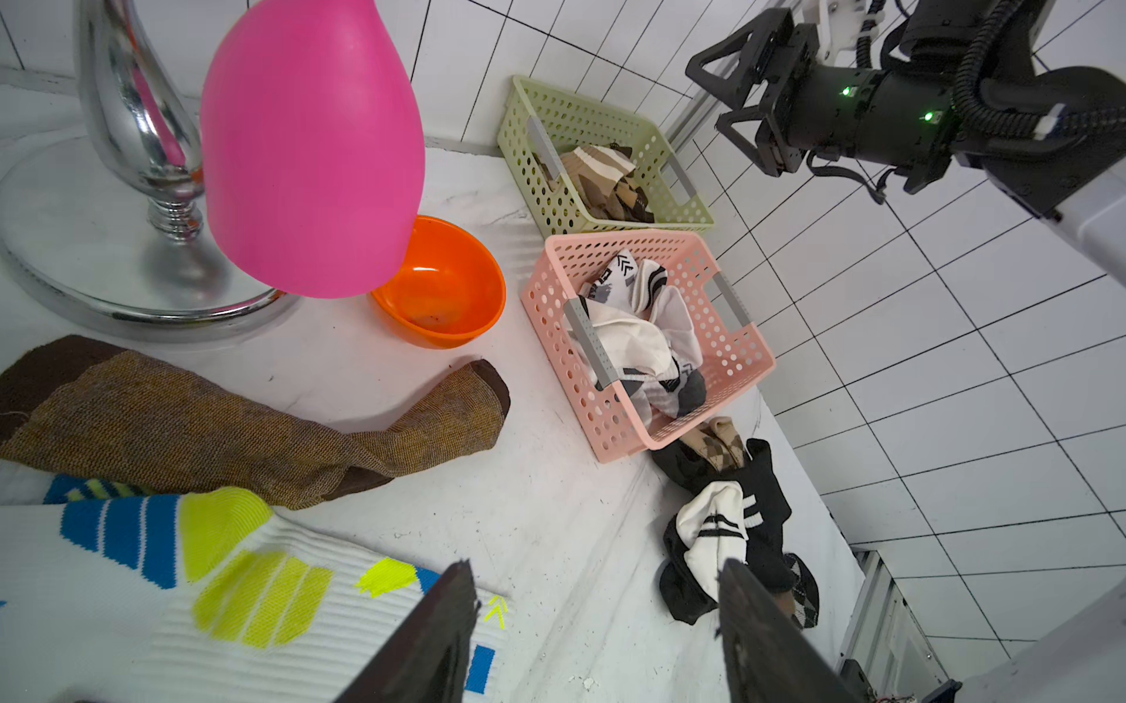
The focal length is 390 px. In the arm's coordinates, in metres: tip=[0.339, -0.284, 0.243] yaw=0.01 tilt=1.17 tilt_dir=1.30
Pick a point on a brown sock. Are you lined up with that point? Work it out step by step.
Brown sock: at (154, 435)
Where the gripper would land if lowered vertically: (382, 623)
Gap right in the image: about -0.138 m
Gap up in the image: about 0.071 m
Image right, in the arm's axes = (cos(yaw), sin(yaw)) = (cos(0.01), sin(0.01)) = (1.000, 0.010)
Image up, in the arm's axes = (-sin(yaw), cos(yaw)) = (-0.010, 1.000)
Move = gap right * image right + gap up * image up = -0.138 * (1.000, 0.010) + 0.071 * (-0.010, 1.000) = (-0.139, 0.070) m
Target = tip + move = (0.339, -0.284) + (-0.139, 0.070) = (0.200, -0.214) m
Length of the move = sqrt((-0.139)^2 + 0.070^2) = 0.156 m
Lined up (within 0.02 m)? 0.156 >= 0.02, so no
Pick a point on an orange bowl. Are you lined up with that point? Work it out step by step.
Orange bowl: at (443, 296)
Where the gripper would land if lowered vertically: (382, 623)
Gap right in the image: about -0.017 m, ignoring height (the point only appears right of the landing spot because of the viewpoint)
Gap up in the image: about 0.234 m
Image right, in the arm's axes = (cos(yaw), sin(yaw)) = (cos(0.01), sin(0.01)) = (1.000, 0.010)
Image up, in the arm's axes = (-sin(yaw), cos(yaw)) = (-0.010, 1.000)
Move = gap right * image right + gap up * image up = -0.017 * (1.000, 0.010) + 0.234 * (-0.010, 1.000) = (-0.019, 0.234) m
Target = tip + move = (0.339, -0.284) + (-0.019, 0.234) = (0.320, -0.050) m
Length of the move = sqrt((-0.019)^2 + 0.234^2) = 0.235 m
Lined up (within 0.02 m)? 0.235 >= 0.02, so no
